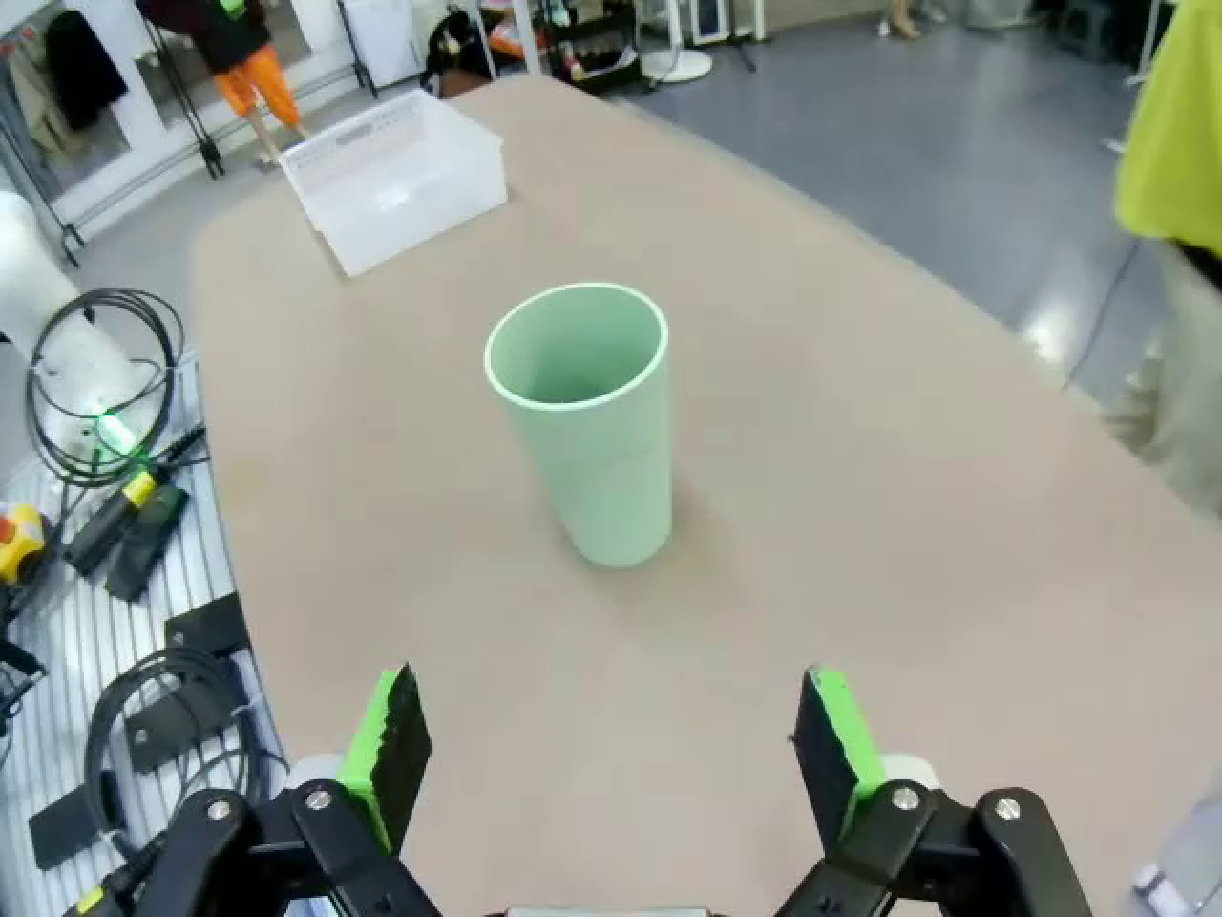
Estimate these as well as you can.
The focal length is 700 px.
| the cup est. width | 77 mm. |
| shallower of the basket and the cup | The cup. |
